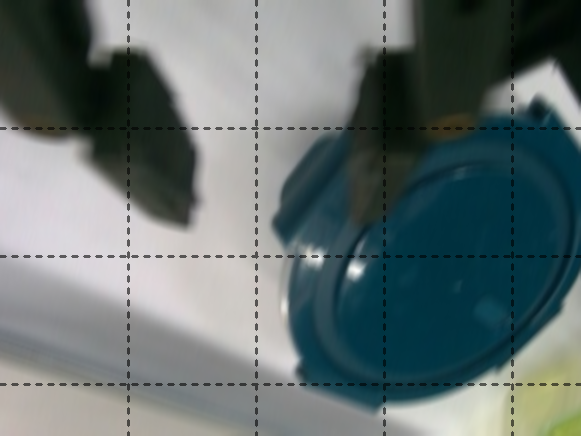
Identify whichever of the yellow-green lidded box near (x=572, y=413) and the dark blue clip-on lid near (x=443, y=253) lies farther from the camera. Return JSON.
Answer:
{"result": "yellow-green lidded box"}
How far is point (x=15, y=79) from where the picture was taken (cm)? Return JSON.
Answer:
{"result_cm": 5.8}
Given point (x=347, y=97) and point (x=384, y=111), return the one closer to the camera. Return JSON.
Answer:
{"result": "point (x=384, y=111)"}
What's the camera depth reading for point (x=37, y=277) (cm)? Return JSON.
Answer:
{"result_cm": 19.7}
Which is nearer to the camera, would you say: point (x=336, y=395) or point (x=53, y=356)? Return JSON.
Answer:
{"result": "point (x=336, y=395)"}
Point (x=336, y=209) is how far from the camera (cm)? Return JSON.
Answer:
{"result_cm": 13.8}
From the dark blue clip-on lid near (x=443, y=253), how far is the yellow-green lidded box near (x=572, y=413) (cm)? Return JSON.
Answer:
{"result_cm": 24.7}
